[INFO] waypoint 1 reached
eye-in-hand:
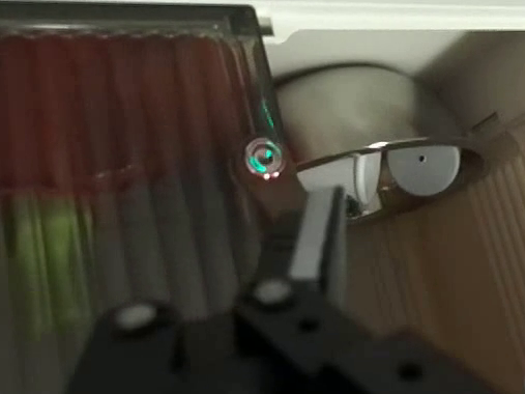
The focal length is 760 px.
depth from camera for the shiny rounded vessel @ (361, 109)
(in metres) 0.445 metres
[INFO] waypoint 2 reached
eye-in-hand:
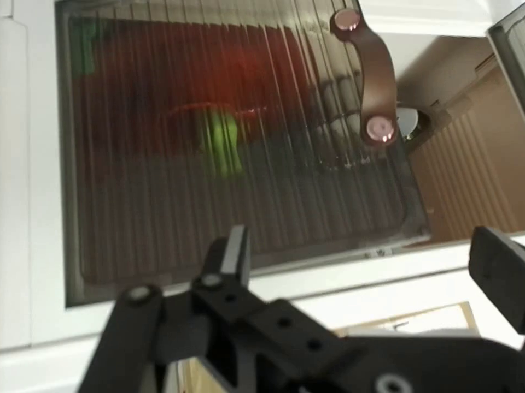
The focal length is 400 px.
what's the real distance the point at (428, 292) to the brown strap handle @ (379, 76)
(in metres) 0.143 metres
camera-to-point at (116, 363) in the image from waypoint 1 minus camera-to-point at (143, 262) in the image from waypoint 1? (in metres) -0.153 metres
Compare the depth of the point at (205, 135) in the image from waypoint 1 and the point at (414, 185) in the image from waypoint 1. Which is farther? the point at (414, 185) in the image from waypoint 1
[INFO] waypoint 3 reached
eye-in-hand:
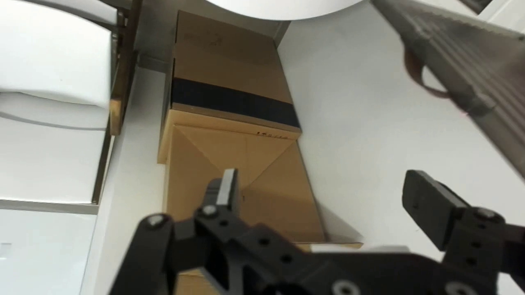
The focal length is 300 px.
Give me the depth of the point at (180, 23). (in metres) 1.439 metres
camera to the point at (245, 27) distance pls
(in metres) 1.626 metres
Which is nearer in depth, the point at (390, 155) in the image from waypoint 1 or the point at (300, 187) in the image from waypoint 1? the point at (300, 187) in the image from waypoint 1
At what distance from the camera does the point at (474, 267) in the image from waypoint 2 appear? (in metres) 0.151 metres
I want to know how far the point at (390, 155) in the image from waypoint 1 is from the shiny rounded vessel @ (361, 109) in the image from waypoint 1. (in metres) 0.036 metres
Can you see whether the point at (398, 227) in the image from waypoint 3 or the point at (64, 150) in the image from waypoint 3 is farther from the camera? the point at (64, 150) in the image from waypoint 3
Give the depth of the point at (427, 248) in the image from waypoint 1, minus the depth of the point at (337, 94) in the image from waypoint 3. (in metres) -0.512 metres
